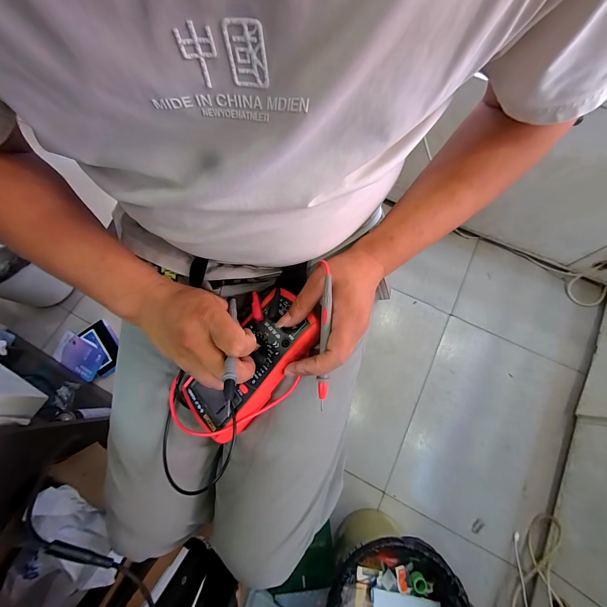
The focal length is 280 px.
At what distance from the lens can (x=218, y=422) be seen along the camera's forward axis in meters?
0.32

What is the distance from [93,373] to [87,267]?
798 mm

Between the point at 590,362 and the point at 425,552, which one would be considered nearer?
the point at 425,552

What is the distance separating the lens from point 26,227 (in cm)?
27.8

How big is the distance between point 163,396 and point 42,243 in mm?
206

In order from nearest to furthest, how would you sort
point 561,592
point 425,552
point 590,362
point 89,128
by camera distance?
point 89,128
point 425,552
point 561,592
point 590,362

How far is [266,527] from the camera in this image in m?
0.32

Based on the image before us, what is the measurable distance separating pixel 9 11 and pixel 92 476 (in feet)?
2.59

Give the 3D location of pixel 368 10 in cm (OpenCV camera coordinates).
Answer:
(3.1, -14.0, 13.5)

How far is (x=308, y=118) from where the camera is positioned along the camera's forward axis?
0.551 ft

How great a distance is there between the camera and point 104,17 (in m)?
0.15

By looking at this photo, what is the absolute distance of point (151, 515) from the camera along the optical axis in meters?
0.32

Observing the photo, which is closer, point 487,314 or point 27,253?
point 27,253

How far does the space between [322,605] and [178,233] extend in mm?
971

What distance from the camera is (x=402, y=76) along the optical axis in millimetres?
166

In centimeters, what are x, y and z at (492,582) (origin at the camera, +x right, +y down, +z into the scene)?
(49.3, 73.0, 73.9)

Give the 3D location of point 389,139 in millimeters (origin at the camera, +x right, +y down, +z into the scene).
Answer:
(62, -118, 203)

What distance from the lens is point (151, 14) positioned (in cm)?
14.5

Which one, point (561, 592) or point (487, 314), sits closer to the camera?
point (561, 592)

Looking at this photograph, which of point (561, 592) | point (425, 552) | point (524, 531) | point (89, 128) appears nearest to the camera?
point (89, 128)

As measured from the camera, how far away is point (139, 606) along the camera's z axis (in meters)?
0.54

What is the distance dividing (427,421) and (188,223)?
888 millimetres

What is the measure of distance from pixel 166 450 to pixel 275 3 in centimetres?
40.4
